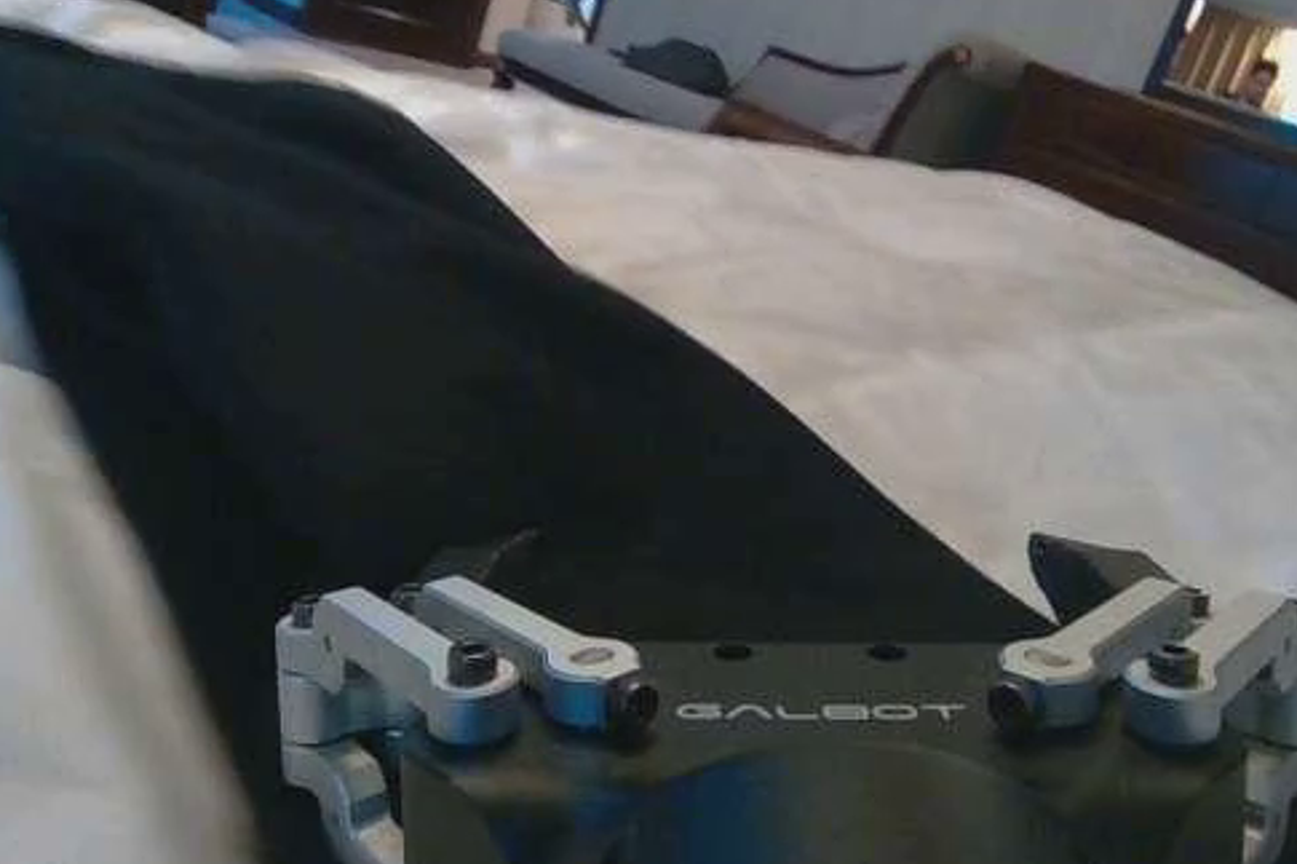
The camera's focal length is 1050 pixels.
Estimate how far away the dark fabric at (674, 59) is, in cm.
417.9
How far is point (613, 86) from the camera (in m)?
3.696
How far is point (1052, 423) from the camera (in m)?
0.472
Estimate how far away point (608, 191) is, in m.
0.590
